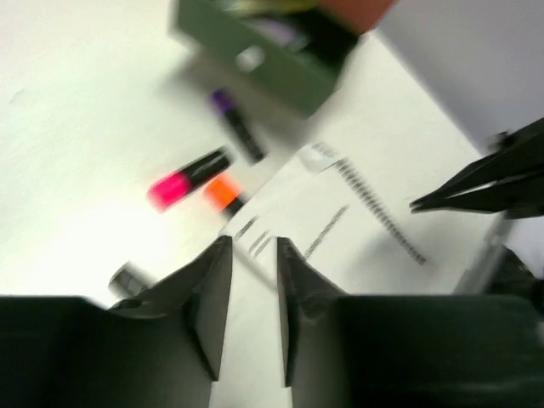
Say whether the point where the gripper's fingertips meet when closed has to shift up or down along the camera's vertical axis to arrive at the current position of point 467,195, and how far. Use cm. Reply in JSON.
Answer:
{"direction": "up", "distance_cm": 2.7}

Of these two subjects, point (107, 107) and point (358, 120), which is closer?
point (107, 107)

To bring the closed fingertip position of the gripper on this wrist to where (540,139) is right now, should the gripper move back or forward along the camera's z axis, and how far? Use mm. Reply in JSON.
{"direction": "forward", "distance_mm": 79}

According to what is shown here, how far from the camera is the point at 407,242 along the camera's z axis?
48.5 cm

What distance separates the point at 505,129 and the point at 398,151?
0.840 ft

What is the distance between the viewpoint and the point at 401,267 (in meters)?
0.46

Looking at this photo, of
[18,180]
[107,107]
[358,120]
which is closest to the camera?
[18,180]

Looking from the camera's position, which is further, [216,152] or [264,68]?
[216,152]

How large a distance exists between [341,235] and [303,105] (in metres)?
0.17

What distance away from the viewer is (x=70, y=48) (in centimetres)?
39.0

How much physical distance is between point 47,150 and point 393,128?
50.0 cm

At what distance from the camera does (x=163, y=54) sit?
437 millimetres

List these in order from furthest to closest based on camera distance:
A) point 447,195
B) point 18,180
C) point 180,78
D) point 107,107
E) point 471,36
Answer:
point 471,36 > point 180,78 > point 107,107 > point 18,180 > point 447,195

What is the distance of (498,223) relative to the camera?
1.919 ft

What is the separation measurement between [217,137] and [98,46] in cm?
18.1

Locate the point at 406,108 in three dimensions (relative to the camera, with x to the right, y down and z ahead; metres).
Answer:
(0.254, -0.178, 0.597)

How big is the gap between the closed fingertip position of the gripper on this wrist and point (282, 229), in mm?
246

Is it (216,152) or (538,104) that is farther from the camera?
(538,104)

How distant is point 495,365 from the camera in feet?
0.10

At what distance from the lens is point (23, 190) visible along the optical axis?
1.057 ft

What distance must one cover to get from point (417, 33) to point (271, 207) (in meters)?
0.50

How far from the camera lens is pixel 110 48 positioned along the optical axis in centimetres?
41.1

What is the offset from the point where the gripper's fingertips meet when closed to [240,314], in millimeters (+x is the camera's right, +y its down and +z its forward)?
(-22, 99, 212)

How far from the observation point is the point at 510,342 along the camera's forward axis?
0.102 feet

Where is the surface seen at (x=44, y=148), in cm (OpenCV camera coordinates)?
(-22.9, -6.1, 34.3)

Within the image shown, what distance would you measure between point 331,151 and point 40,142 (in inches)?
14.35

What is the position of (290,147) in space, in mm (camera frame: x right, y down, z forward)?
(34, -83, 466)
